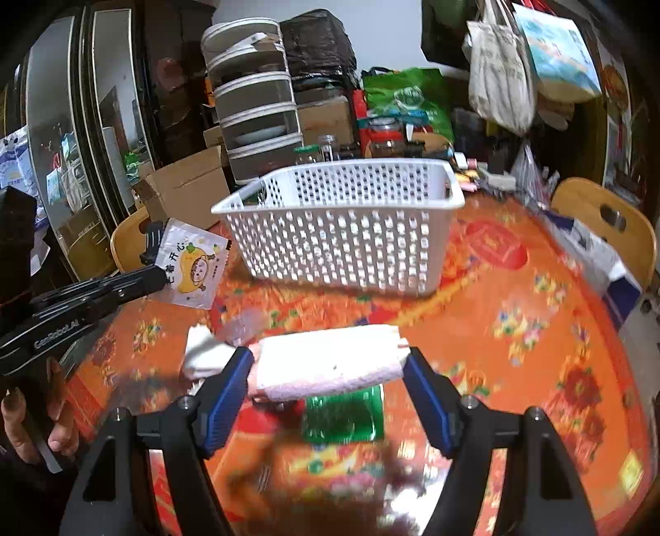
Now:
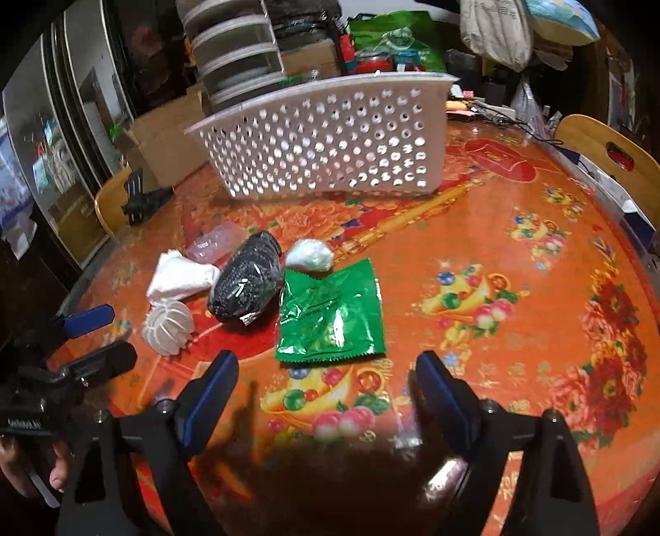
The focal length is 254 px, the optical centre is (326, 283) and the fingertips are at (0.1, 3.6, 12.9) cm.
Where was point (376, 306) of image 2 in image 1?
[379, 402]
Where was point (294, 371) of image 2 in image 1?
[315, 446]
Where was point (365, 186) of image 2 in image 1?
[374, 286]
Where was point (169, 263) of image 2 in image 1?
[200, 340]
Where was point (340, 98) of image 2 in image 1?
[358, 215]
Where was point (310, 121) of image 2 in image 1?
[331, 230]
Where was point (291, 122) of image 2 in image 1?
[313, 228]
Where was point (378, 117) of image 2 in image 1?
[390, 233]
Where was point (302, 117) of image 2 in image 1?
[324, 225]
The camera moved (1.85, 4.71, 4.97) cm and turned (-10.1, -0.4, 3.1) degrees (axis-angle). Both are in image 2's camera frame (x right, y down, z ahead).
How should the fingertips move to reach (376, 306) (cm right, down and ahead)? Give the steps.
Match in image 1: (379, 402)
Lens distortion: too large to triangulate
Estimated depth ≈ 15.0 cm
Right of the camera = (x − centre x) × depth / focal length = (376 − 326) × 15.0 / 254 = 3.0 cm
Down from the camera = (y − centre y) × depth / focal length = (306 − 283) × 15.0 / 254 = 1.4 cm
From the fingertips = (right, down, depth) − fingertips = (3.0, 1.4, 15.0) − (0.1, 3.6, 12.9) = (2.9, -2.2, 2.1) cm
If I closed now, would that point be between the fingertips? no
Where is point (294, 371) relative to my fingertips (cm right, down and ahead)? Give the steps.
Match in image 1: (315, 446)
Lens distortion: significant, but it mostly cancels in the depth
Without the rotation = (315, 446) rotated by (10.1, 0.4, -3.1) degrees = (325, 389)
Disparity in x = 325 − 294 = 31 px
Pixels from centre = 325 − 326 = -1 px
Depth = (focal length × move right − pixels from centre × move ahead) / disparity = (254 × 1.85 − (-1) × 4.97) / 31 = (469.9 − (-4.97)) / 31 = 474.87 / 31 = 15.3 cm
Right of the camera ≈ -2.0 cm
Down from the camera ≈ 5.6 cm
From the fingertips = (right, down, depth) − fingertips = (-2.0, 5.6, 15.3) − (0.1, 3.6, 12.9) = (-2.1, 2.0, 2.4) cm
If I closed now, would that point be between the fingertips? no
